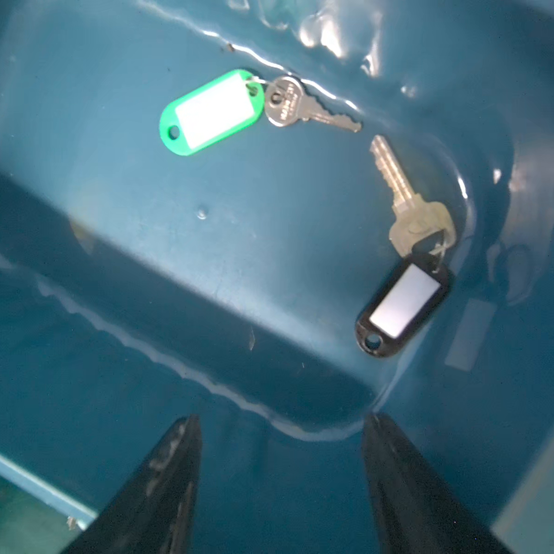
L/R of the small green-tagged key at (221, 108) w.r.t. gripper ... left
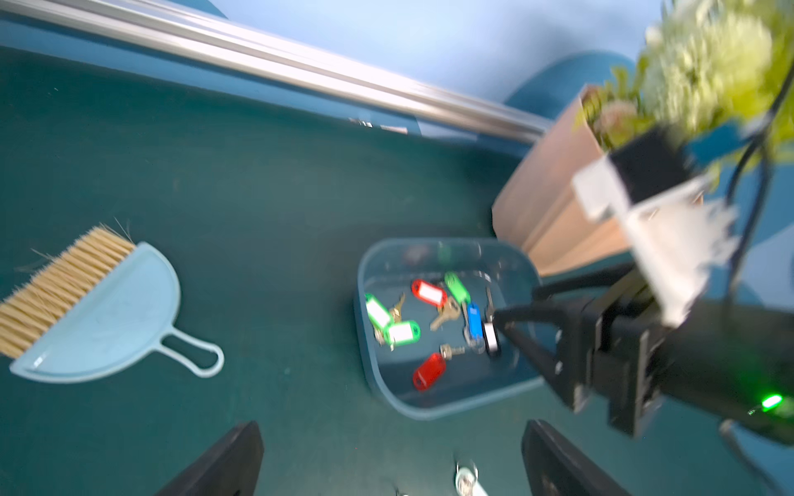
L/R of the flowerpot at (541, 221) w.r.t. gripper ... right
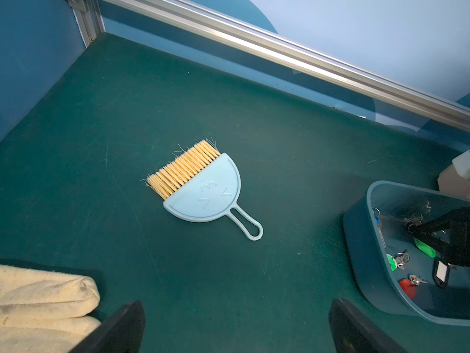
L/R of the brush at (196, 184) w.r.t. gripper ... left
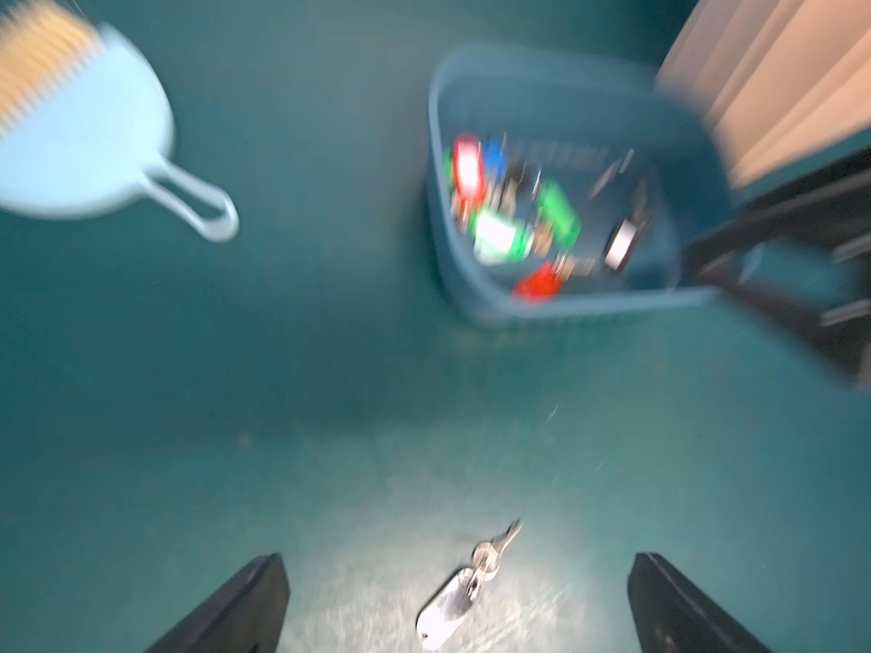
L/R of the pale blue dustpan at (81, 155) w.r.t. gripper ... left
